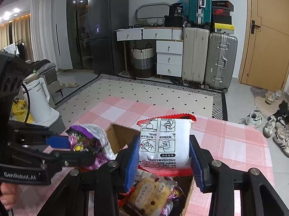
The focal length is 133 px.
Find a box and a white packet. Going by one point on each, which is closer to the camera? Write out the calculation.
Box: pixel (114, 137), depth ≈ 30.7 cm
White packet: pixel (164, 140), depth ≈ 11.2 cm
Depths: 11.2 < 30.7
Closer: white packet
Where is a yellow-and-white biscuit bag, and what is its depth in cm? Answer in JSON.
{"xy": [151, 196], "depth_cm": 18.3}
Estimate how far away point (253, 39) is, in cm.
160.0
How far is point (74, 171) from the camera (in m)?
0.07
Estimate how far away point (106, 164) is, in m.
0.07
